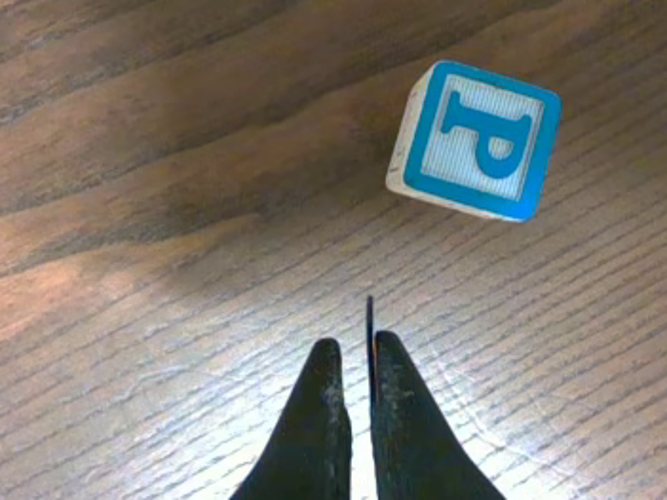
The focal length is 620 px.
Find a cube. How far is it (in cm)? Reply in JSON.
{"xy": [483, 118], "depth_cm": 13.4}
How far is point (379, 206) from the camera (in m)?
0.16
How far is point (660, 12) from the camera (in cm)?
17.0
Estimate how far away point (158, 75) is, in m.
0.16
